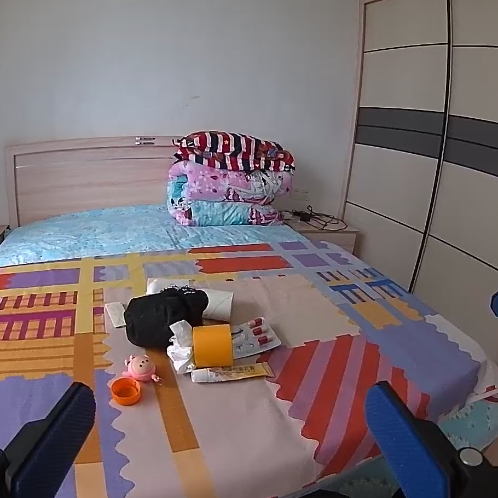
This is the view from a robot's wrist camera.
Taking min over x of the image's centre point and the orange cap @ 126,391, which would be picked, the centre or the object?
the object
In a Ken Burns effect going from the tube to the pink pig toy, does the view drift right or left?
left
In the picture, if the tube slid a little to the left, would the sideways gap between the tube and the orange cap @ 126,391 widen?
no
